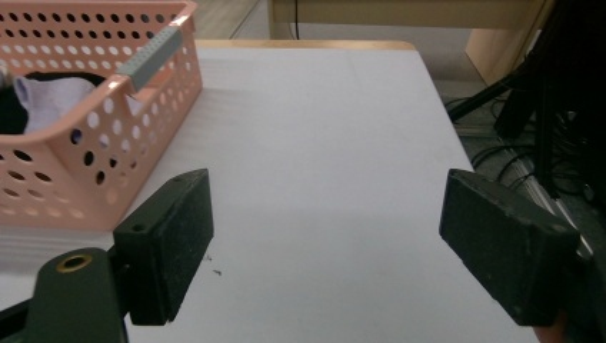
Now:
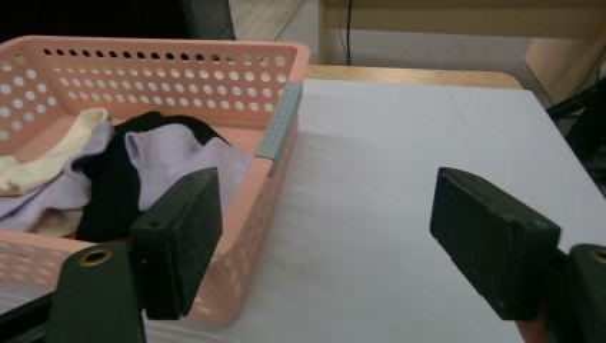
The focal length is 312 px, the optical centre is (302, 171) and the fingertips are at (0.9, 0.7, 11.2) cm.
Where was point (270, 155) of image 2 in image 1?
[128, 72]
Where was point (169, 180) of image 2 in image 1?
[59, 119]
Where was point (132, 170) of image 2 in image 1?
[21, 111]
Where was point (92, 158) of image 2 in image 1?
out of view
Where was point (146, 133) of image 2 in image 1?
[40, 82]
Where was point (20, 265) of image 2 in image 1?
out of view
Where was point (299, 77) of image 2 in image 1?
[179, 23]
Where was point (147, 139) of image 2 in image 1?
[41, 87]
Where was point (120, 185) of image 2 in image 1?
[8, 123]
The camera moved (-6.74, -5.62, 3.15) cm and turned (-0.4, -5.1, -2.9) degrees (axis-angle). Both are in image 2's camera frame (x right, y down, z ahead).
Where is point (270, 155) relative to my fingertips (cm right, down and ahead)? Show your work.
Match in image 1: (128, 72)
Lens distortion: small
Corrected for the turn = (128, 72) rotated by (0.4, 5.1, 2.9) degrees = (167, 66)
Disparity in x = 167 − 270 = -103 px
Pixels from centre = 167 − 302 = -135 px
Depth = (focal length × move right − pixels from centre × move ahead) ÷ disparity = (312 × (-6.74) − (-135) × 3.15) ÷ (-103) = (-2102.88 − (-425.25)) ÷ (-103) = -1677.63 ÷ (-103) = 16.3 cm
Right of the camera = (x − centre x) × depth ÷ focal length = (270 − 302) × 16.3 ÷ 312 = -1.7 cm
Down from the camera = (y − centre y) × depth ÷ focal length = (155 − 171) × 16.3 ÷ 312 = -0.8 cm
Offset = (right, down, depth) − fingertips = (-1.7, -0.8, 16.3) − (0.9, 0.7, 11.2) = (-2.6, -1.5, 5.1) cm
Between the fingers? no
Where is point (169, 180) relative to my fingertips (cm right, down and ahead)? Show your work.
Match in image 1: (59, 119)
Lens distortion: small
Corrected for the turn = (59, 119) rotated by (0.4, 5.1, 2.9) degrees = (103, 109)
Disparity in y = 109 − 180 = -71 px
Pixels from centre = 109 − 171 = -62 px
Depth = (focal length × move down − pixels from centre × move ahead) ÷ disparity = (312 × (-5.62) − (-62) × 3.15) ÷ (-71) = (-1753.44 − (-195.3)) ÷ (-71) = -1558.14 ÷ (-71) = 21.9 cm
Right of the camera = (x − centre x) × depth ÷ focal length = (169 − 302) × 21.9 ÷ 312 = -9.3 cm
Down from the camera = (y − centre y) × depth ÷ focal length = (180 − 171) × 21.9 ÷ 312 = 0.6 cm
Offset = (right, down, depth) − fingertips = (-9.3, 0.6, 21.9) − (0.9, 0.7, 11.2) = (-10.2, -0.1, 10.7) cm
Between the fingers? no
